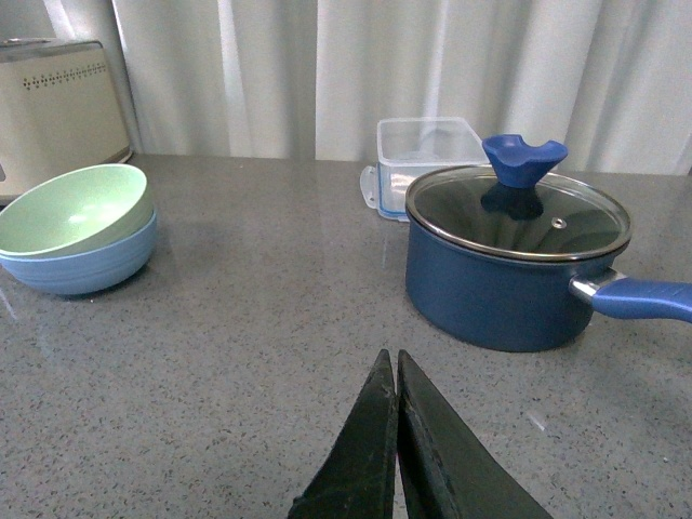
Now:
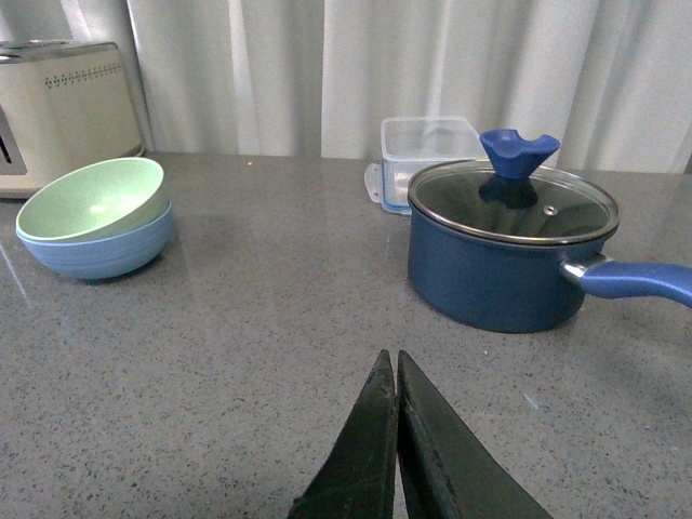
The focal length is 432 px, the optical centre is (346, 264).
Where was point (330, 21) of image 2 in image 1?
[323, 18]
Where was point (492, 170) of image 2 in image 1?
[493, 176]
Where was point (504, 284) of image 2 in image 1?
[509, 302]
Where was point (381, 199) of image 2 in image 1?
[377, 205]
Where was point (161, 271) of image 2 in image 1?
[145, 285]
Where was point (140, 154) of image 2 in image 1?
[126, 157]
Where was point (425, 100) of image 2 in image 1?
[422, 100]
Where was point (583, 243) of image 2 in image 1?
[593, 259]
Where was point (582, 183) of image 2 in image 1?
[590, 191]
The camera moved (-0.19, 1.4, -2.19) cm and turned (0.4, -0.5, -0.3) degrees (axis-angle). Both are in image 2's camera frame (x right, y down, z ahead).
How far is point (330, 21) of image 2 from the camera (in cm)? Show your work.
In image 1: (323, 18)
Lens distortion: small
With the camera's turn undone = (323, 18) rotated by (-0.4, 0.5, 0.3) degrees = (328, 22)
Disparity in x = 328 - 330 = -2 px, too small to triangulate
Depth ~ 63.9 cm
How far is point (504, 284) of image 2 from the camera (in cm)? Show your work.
In image 1: (509, 302)
Lens distortion: small
With the camera's turn undone = (509, 302) rotated by (-0.4, 0.5, 0.3) degrees = (513, 306)
Disparity in y = 306 - 284 = 22 px
Pixels from centre = 306 - 264 = 42 px
Depth = (focal length * move down - pixels from centre * move ahead) / disparity = (432 * 1.4 - 42 * (-2.19)) / 22 = (604.8 - (-91.98)) / 22 = 696.78 / 22 = 31.7 cm
